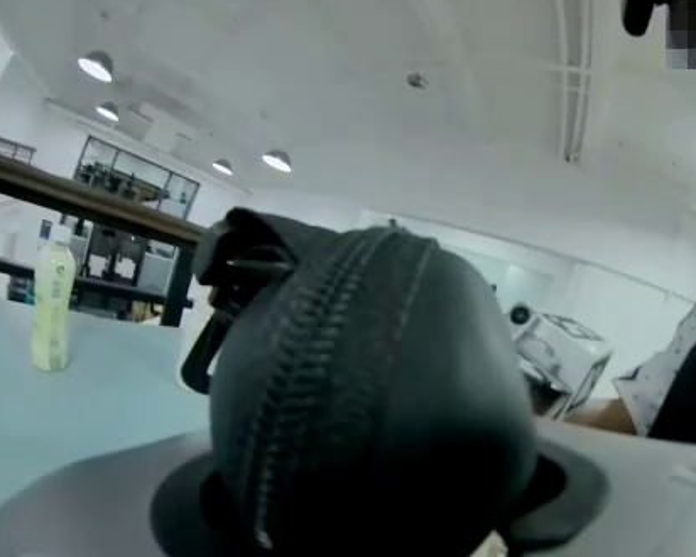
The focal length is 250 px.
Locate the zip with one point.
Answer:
(325,362)

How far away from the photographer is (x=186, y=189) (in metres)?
6.214

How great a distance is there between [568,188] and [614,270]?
1.190 metres

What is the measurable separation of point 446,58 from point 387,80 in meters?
0.896

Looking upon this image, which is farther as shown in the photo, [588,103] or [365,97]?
[365,97]

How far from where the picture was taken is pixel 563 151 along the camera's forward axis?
2.314 metres

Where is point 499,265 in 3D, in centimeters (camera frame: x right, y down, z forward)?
(293.4, -26.4, 441.5)

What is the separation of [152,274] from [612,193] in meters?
10.254

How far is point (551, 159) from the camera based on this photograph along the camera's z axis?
2555mm

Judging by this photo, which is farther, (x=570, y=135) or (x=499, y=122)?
(x=499, y=122)

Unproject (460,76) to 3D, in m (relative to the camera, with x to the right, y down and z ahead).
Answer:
(1.237, -2.398, 2.343)

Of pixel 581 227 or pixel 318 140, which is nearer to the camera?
pixel 581 227

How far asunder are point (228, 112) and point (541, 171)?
586.2 cm

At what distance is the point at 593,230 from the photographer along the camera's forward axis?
7.175ft

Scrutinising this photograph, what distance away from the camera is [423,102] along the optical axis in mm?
2983

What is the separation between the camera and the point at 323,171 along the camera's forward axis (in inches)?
203.74

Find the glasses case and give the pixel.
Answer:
[375, 412]

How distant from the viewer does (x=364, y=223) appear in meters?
4.809

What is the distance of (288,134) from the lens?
16.355 ft
